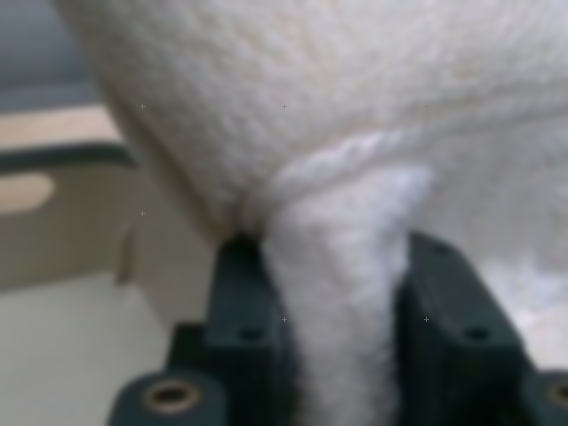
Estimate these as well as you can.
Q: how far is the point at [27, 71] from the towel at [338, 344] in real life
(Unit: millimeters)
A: 1785
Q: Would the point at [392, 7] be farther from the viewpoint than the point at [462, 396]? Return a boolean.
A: True
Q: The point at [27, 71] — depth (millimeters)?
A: 1712
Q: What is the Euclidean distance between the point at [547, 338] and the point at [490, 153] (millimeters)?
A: 35
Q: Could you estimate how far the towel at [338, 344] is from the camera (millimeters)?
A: 89
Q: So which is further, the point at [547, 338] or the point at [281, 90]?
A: point at [547, 338]
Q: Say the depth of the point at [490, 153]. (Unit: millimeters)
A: 111
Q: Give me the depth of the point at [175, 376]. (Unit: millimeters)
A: 73
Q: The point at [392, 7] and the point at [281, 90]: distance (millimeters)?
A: 23
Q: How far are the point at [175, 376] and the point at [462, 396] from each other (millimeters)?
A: 32
